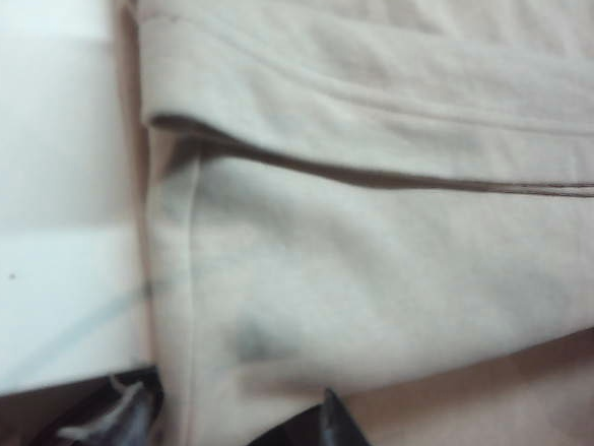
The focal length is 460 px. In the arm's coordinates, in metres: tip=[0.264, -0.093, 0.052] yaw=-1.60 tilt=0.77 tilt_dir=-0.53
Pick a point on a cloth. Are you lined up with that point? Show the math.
Cloth: at (372, 206)
Going straight down, the gripper lands at: (202, 384)
Gap right in the picture ≈ 0.053 m
Gap up in the picture ≈ 0.051 m
Picture right, in the arm's axes = (cos(yaw), sin(yaw)) = (cos(-1.60), sin(-1.60)) = (-0.029, -1.000)
Picture up, in the arm's axes = (-sin(yaw), cos(yaw)) = (1.000, -0.029)
Move = gap right · picture right + gap up · picture up = 0.053 · (-0.029, -1.000) + 0.051 · (1.000, -0.029) = (0.049, -0.054) m
Target = tip + move = (0.264, -0.093) + (0.049, -0.054) = (0.313, -0.147) m
Distance to move = √(0.049² + (-0.054)²) = 0.073 m
Lined up (within 0.02 m)? 0.073 ≥ 0.02, so no
